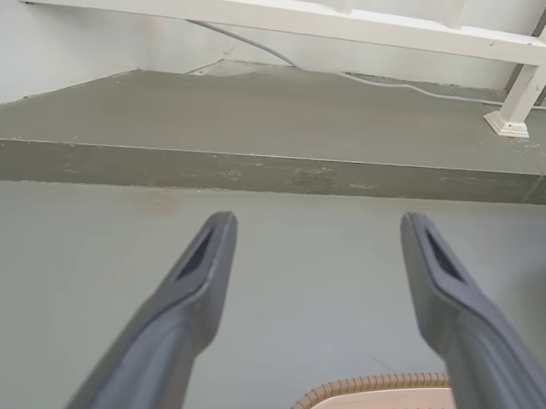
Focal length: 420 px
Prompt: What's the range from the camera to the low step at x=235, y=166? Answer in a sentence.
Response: The z-distance from the camera to the low step at x=235, y=166 is 65.3 cm.

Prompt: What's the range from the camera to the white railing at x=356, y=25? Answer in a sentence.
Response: The z-distance from the camera to the white railing at x=356, y=25 is 63.6 cm.

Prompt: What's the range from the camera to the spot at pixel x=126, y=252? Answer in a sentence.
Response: The z-distance from the camera to the spot at pixel x=126, y=252 is 57.6 cm.

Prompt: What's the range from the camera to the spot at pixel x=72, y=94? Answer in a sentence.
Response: The z-distance from the camera to the spot at pixel x=72, y=94 is 70.2 cm.

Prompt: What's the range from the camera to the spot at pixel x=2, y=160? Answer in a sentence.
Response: The z-distance from the camera to the spot at pixel x=2, y=160 is 61.9 cm.

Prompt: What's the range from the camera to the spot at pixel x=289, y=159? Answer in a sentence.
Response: The z-distance from the camera to the spot at pixel x=289, y=159 is 65.1 cm.

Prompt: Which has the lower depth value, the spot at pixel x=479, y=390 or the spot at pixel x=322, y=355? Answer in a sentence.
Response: Looking at the spot at pixel x=479, y=390 and the spot at pixel x=322, y=355, what sits nearer the lens is the spot at pixel x=479, y=390.

